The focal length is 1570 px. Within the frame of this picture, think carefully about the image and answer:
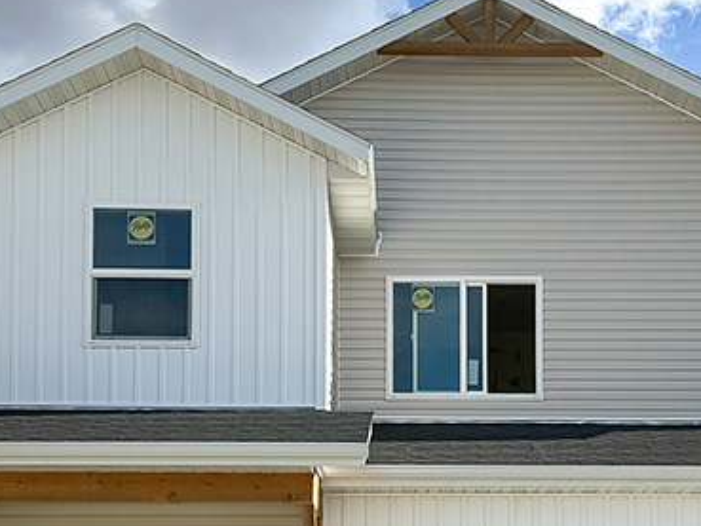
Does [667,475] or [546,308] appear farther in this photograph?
[546,308]

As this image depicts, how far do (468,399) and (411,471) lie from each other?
200cm

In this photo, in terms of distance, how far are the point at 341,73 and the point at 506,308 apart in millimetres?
2614

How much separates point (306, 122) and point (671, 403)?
4.19 m

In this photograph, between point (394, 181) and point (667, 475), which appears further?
point (394, 181)

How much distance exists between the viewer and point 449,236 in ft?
46.8

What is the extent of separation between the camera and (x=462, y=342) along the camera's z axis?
14.0m

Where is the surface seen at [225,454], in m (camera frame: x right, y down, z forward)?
(-0.88, 1.34, 10.99)

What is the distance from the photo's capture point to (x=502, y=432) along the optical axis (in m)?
13.1

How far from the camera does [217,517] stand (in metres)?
12.4

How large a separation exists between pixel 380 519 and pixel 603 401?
2.68 meters

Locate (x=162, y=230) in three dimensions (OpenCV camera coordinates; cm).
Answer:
(-148, -25, 1267)

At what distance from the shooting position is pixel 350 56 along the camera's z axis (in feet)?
46.7

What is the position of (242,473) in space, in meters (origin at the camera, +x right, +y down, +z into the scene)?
(-0.78, 1.53, 11.35)

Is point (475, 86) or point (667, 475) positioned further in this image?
point (475, 86)

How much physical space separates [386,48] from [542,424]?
372 centimetres

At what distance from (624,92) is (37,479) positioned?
21.4ft

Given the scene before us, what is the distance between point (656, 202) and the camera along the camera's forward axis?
14.3 meters

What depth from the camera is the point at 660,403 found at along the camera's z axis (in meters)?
13.8

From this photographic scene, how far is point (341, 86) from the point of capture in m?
14.7

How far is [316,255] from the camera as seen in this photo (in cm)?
1256
